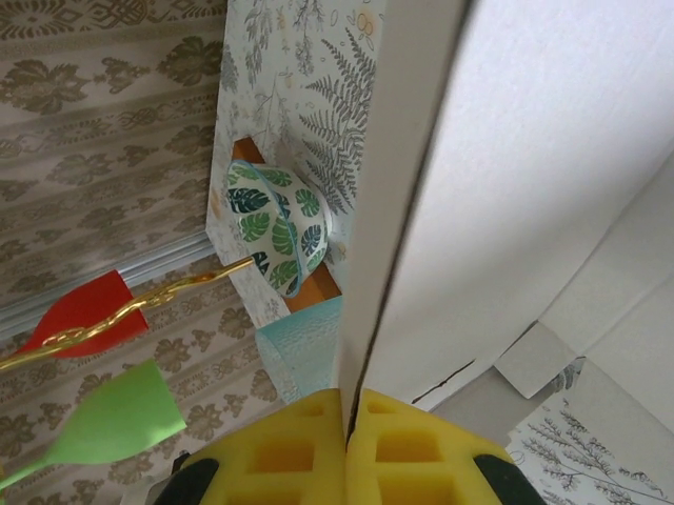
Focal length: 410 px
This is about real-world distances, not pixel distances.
The estimated distance from the point at (83, 237) to the point at (91, 85) is 12.8 inches.
Measured point to point, the point at (295, 370) and the point at (591, 458) are 6.9 inches apart.
The camera is separated from the point at (83, 237) by 24.7 inches.
The camera is separated from the point at (264, 95) by 14.3 inches.
The point at (91, 85) has a depth from the camera of 14.9 inches.
